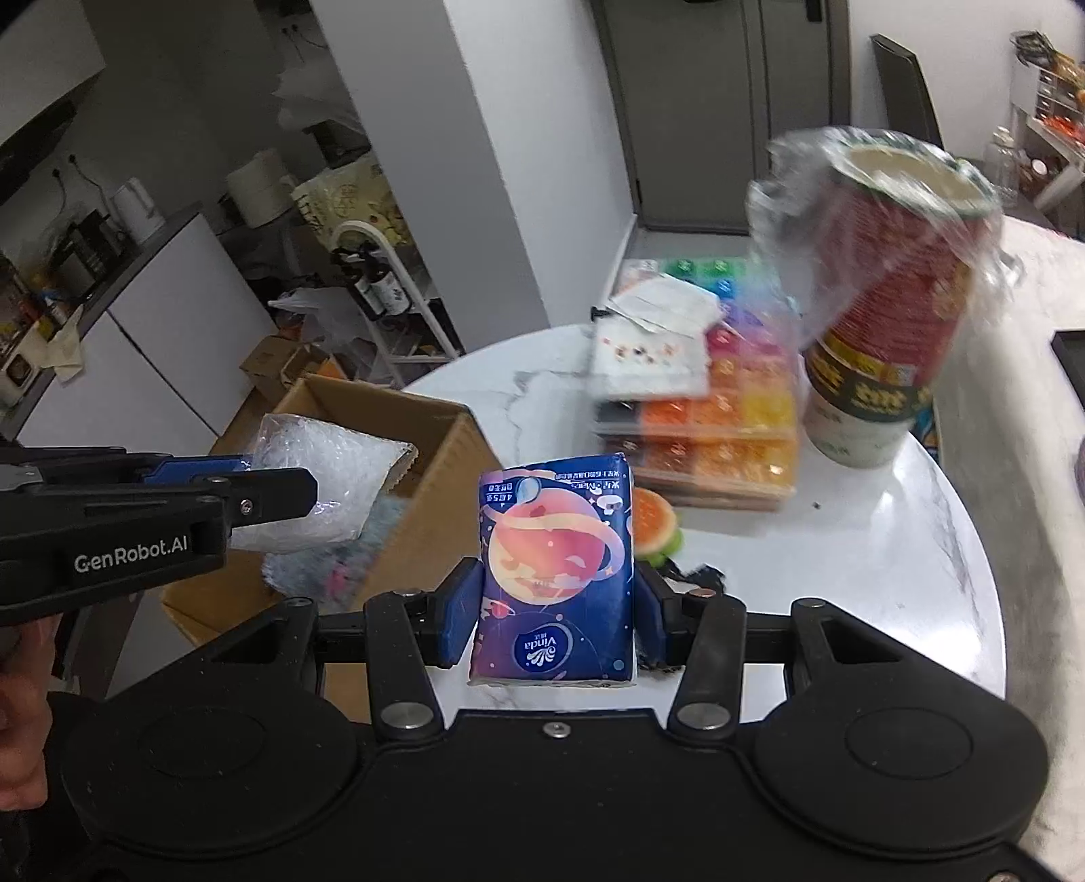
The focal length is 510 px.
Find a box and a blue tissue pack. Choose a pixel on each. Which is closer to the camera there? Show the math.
Box: at (439, 522), depth ≈ 27.1 cm
Blue tissue pack: at (555, 525), depth ≈ 14.2 cm
Comparison: 14.2 < 27.1
Closer to the camera: blue tissue pack
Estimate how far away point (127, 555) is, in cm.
8.5
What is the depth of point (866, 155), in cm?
19.3
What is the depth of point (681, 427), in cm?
29.5
